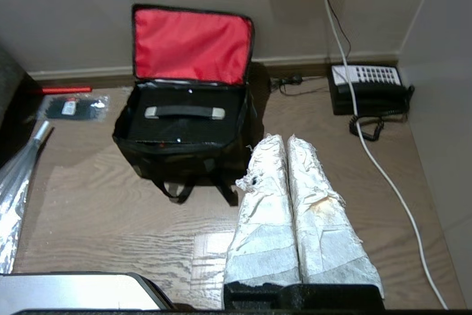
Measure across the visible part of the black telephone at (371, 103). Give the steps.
True span: about 21.3 cm
Opposite edges: (332, 102), (408, 104)
Span in pixels = sqrt((408 - 332)^2 + (104 - 102)^2) = 76 px
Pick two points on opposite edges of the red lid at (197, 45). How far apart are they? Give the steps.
True span: about 30.8 cm
Opposite edges: (134, 41), (251, 49)
Span in pixels = sqrt((251 - 134)^2 + (49 - 41)^2) = 117 px
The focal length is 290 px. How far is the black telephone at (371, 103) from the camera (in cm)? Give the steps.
Distance from the camera = focal length * true span / span in pixels = 290 * 21.3 / 76 = 81.3 cm
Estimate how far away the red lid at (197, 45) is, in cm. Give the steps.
Distance from the camera = focal length * true span / span in pixels = 290 * 30.8 / 117 = 76.3 cm
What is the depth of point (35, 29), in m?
0.782
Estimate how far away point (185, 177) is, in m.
0.774
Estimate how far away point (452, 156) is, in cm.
65.5
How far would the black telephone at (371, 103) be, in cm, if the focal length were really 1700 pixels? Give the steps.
Distance from the camera = focal length * true span / span in pixels = 1700 * 21.3 / 76 = 476.4 cm
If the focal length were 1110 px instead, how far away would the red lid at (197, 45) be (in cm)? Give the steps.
Distance from the camera = focal length * true span / span in pixels = 1110 * 30.8 / 117 = 292.2 cm
